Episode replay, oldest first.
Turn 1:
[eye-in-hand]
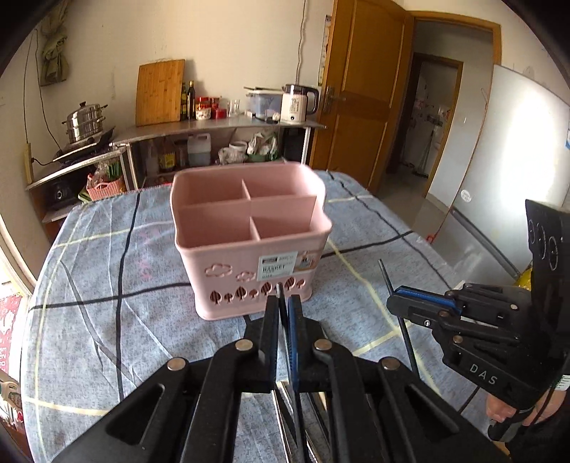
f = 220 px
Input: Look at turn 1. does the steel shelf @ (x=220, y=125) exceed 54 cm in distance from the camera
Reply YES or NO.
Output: YES
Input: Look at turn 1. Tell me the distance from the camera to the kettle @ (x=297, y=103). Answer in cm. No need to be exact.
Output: 101 cm
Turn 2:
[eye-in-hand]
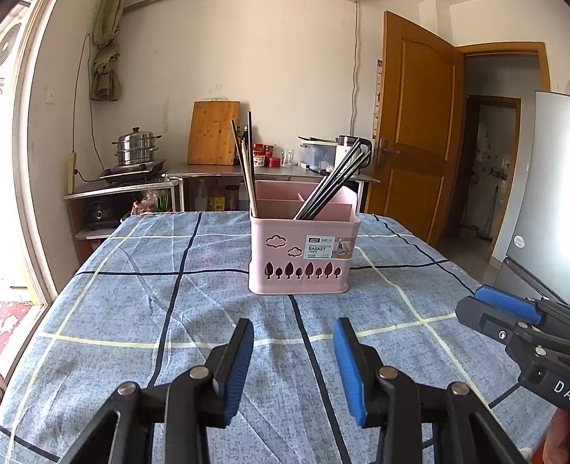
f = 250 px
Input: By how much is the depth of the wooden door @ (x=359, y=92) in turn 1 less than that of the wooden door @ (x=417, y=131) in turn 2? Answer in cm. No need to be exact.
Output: 26 cm
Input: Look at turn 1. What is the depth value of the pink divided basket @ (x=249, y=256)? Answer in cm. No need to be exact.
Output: 19 cm
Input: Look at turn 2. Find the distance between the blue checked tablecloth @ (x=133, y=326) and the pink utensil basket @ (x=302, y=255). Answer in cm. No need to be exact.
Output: 23 cm
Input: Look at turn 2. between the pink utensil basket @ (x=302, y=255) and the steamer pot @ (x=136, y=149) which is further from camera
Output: the steamer pot
